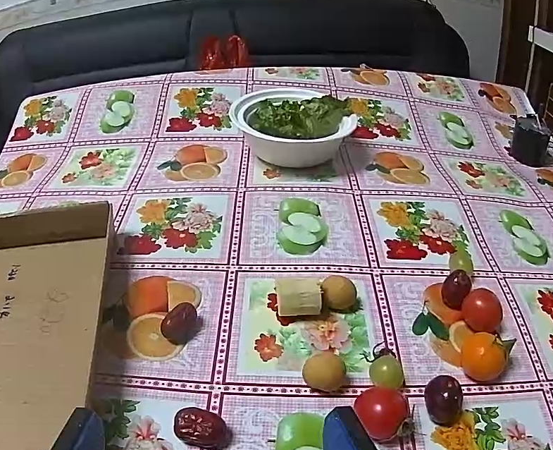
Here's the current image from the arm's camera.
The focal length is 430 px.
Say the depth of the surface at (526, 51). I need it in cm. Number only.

143.4

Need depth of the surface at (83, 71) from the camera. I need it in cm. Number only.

145.6

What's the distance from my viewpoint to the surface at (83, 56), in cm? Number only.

143.0

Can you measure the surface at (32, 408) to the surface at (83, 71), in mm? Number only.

1516

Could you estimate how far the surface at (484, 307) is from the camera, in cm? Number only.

30.0

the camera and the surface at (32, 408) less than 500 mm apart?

Yes.

